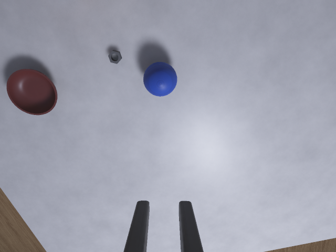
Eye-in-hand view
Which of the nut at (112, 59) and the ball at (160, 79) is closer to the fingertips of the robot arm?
the ball
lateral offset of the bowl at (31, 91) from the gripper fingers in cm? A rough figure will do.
left: 24 cm
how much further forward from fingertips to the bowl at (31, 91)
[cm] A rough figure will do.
~31 cm
